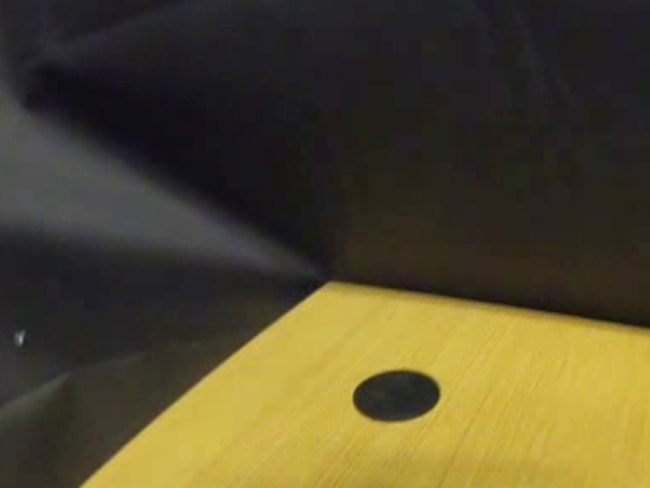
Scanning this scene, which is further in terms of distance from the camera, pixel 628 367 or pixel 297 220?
pixel 297 220

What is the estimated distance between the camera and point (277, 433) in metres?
0.282

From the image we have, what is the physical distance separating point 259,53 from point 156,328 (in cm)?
26.8

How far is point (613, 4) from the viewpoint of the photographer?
0.692 ft

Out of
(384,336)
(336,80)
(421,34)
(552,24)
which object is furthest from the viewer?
(384,336)

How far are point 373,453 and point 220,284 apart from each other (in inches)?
9.75

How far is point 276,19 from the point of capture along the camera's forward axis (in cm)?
30.7

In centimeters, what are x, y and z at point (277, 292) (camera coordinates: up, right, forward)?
(-4.5, -4.0, 45.9)

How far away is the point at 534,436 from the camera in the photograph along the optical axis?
0.242 metres

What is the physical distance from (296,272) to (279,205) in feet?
0.241

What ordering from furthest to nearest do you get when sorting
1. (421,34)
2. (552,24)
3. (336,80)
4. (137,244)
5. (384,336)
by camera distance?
(137,244)
(384,336)
(336,80)
(421,34)
(552,24)

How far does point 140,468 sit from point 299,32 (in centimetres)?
28.8

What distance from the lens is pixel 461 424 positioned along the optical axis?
0.261 meters

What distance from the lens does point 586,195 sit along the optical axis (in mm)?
279

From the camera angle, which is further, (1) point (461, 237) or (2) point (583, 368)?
(1) point (461, 237)

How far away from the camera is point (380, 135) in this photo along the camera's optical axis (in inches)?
12.78

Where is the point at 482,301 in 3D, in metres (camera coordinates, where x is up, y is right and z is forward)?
(-0.047, 0.114, 0.378)

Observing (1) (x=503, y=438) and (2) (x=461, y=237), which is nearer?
(1) (x=503, y=438)

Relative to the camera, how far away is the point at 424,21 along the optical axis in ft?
0.875

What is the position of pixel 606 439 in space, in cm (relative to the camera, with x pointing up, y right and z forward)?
(-11.1, 14.0, 22.7)

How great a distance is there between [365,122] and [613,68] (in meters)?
0.146

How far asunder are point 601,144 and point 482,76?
76mm

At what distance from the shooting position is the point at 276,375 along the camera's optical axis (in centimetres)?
34.0
